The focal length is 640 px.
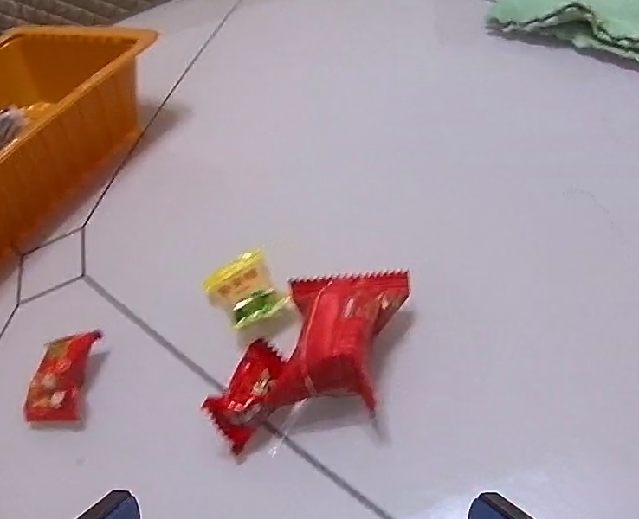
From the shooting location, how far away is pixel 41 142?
36.3cm

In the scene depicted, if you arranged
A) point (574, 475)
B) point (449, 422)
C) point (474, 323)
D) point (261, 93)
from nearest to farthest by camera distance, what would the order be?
point (574, 475) < point (449, 422) < point (474, 323) < point (261, 93)

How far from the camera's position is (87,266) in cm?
35.4

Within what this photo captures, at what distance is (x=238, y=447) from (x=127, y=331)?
3.89 inches

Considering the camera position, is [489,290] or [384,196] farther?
[384,196]

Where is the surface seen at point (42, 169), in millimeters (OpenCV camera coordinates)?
(-172, -60, 377)

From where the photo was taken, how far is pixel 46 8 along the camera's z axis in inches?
43.35

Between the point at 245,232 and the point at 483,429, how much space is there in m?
0.17

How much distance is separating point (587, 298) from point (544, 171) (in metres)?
0.09

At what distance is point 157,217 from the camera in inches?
14.50

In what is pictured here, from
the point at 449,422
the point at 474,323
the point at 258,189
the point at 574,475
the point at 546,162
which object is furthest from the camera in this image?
the point at 258,189

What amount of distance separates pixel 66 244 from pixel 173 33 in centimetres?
27.2

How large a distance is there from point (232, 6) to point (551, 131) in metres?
0.35

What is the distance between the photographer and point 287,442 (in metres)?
0.25

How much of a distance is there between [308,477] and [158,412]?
0.08m

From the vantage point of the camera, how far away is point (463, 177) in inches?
13.11

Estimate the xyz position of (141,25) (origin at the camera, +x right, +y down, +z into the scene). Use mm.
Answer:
(-173, -236, 596)

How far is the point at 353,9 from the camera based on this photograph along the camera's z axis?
1.651 feet

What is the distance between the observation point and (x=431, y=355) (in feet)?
0.86

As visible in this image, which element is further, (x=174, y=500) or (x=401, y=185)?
(x=401, y=185)

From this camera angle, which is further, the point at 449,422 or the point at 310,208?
the point at 310,208

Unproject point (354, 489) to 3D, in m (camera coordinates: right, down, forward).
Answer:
(0.013, 0.085, 0.229)

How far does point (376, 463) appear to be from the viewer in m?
0.23
